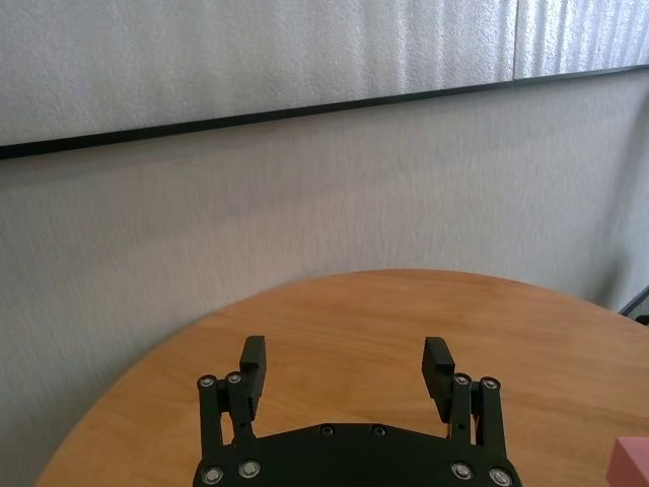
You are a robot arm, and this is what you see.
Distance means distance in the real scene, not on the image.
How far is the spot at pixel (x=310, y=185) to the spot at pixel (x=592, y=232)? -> 115.2 centimeters
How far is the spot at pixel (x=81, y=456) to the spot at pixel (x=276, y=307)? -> 26.8 centimeters
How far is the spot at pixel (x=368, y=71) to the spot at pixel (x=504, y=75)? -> 35.0 centimeters
